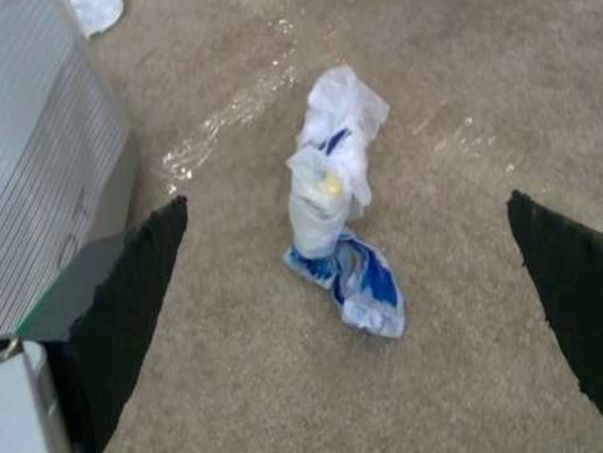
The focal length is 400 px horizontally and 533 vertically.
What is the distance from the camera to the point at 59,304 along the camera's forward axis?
8.3cm

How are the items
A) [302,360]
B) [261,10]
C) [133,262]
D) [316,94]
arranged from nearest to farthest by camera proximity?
[133,262] → [302,360] → [316,94] → [261,10]

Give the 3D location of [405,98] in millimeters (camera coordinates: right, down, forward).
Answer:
(99, -91, 370)

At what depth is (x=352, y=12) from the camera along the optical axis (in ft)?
1.47

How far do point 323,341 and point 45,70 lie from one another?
0.22m

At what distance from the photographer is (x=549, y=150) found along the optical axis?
1.013ft

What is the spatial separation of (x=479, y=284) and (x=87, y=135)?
0.918ft

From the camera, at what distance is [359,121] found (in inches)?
12.62

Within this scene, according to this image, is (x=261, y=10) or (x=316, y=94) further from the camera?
(x=261, y=10)

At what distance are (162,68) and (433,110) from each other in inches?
12.27

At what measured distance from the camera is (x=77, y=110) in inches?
10.44

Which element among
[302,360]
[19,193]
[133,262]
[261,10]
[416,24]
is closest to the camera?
[133,262]

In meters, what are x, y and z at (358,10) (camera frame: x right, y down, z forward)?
(0.067, -0.187, 0.448)

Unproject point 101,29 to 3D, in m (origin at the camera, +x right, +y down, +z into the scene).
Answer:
(-0.268, -0.198, 0.537)

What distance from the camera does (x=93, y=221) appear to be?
276 mm

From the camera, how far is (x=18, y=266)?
0.22 m

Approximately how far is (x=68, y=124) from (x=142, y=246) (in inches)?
7.73

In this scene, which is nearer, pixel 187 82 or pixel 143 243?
pixel 143 243

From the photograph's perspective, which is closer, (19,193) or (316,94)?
(19,193)

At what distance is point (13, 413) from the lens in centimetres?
6.5

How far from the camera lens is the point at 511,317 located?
0.831ft

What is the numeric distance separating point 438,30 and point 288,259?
0.25 meters

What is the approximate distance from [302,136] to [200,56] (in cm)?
20.9
